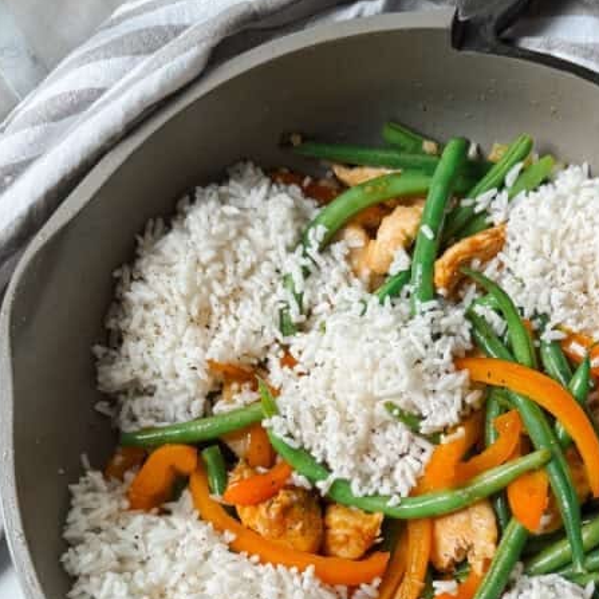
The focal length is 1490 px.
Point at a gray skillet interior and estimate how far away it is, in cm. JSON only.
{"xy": [73, 426], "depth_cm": 51.3}
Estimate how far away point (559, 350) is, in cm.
51.5
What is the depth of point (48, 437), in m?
0.498
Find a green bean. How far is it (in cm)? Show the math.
Pixel: (409, 501)
Opposite edges: (276, 452), (543, 467)
Apparent span = sqrt((543 - 276)^2 + (467 - 452)^2) = 267 px
True span: about 9.2 cm
Depth = focal length * true span / apparent span = 1490 * 9.2 / 267 = 51.3 cm
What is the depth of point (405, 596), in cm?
52.4
